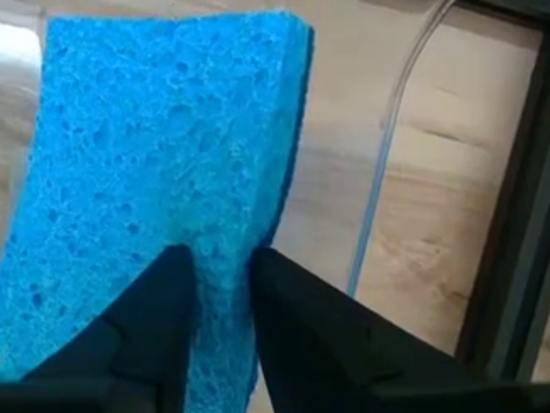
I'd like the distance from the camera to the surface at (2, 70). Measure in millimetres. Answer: The camera is 192 millimetres from the surface at (2, 70).
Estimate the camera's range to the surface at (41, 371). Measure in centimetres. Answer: 5.7 centimetres from the camera.
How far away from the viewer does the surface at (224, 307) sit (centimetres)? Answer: Maybe 10.0 centimetres.
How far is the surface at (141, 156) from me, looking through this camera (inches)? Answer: Roughly 4.2 inches from the viewpoint.
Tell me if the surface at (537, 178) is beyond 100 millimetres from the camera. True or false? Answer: True.
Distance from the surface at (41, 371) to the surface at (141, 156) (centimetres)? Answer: Around 5.7 centimetres, point to point.
